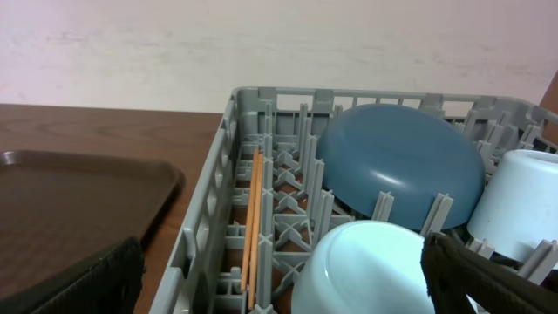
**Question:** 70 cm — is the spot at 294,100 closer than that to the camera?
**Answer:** Yes.

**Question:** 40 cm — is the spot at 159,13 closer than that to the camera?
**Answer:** No.

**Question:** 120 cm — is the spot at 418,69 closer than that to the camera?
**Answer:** Yes.

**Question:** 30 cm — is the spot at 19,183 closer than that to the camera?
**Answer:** No.

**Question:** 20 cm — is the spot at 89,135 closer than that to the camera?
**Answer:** No.

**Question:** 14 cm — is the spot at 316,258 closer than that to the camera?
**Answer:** No.

